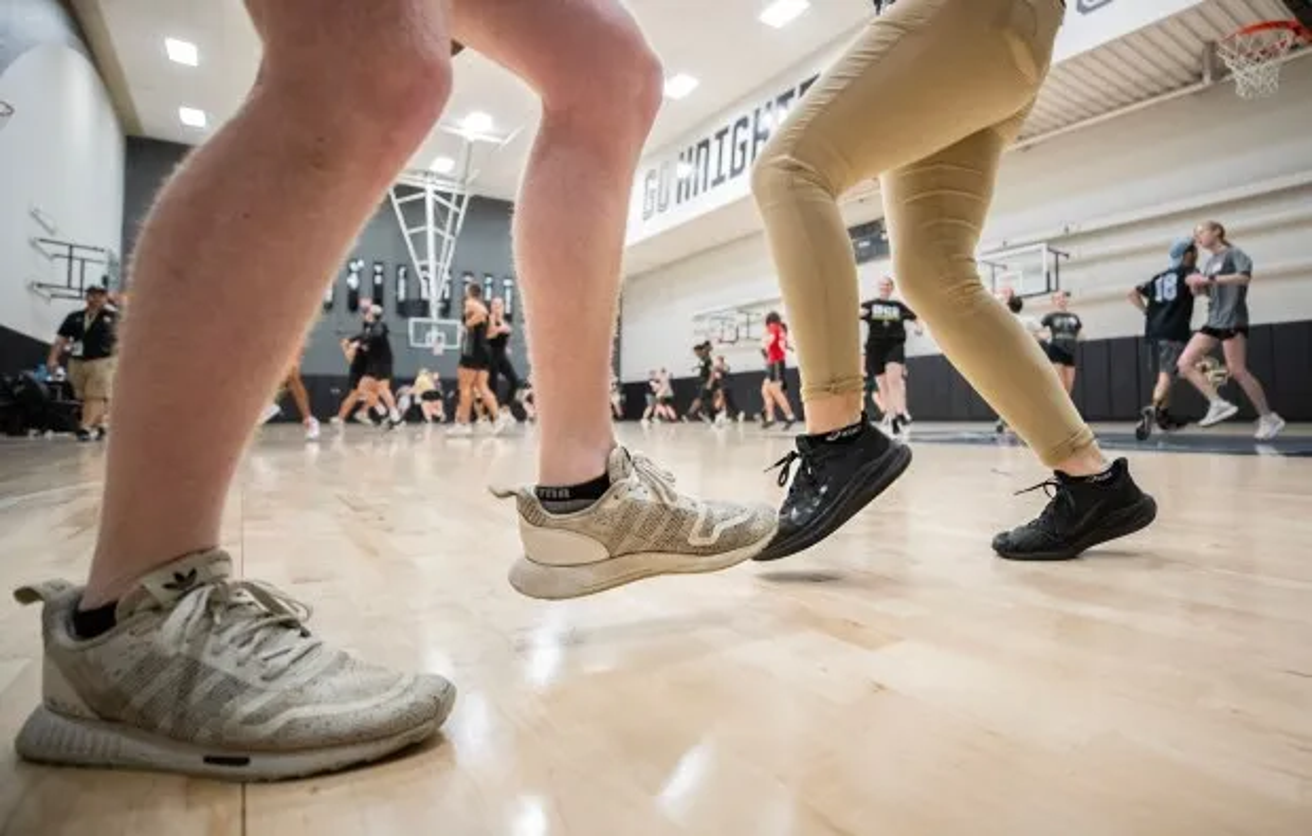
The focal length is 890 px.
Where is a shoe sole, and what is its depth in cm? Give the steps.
Location: (197, 758)
Endpoints: (15, 746), (434, 733)
Size in the image = √((434 - 15)² + (746 - 733)²) = 419 px
True size ≈ 27.9 cm
Depth = focal length · true size / size in the image = 890 · 27.9 / 419 = 59.3 cm
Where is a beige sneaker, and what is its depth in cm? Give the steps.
Location: (214, 686)
Endpoints: (45, 665), (447, 712)
Size in the image = √((447 - 45)² + (712 - 665)²) = 405 px
True size ≈ 27.4 cm
Depth = focal length · true size / size in the image = 890 · 27.4 / 405 = 60.2 cm
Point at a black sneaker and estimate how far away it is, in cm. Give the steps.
Location: (1080, 517)
Endpoints: (995, 551), (1141, 492)
Size in the image = √((1141 - 995)² + (551 - 492)²) = 157 px
True size ≈ 21.9 cm
Depth = focal length · true size / size in the image = 890 · 21.9 / 157 = 124.1 cm
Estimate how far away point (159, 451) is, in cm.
61.2
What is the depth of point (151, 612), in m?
0.615
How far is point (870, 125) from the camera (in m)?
1.163
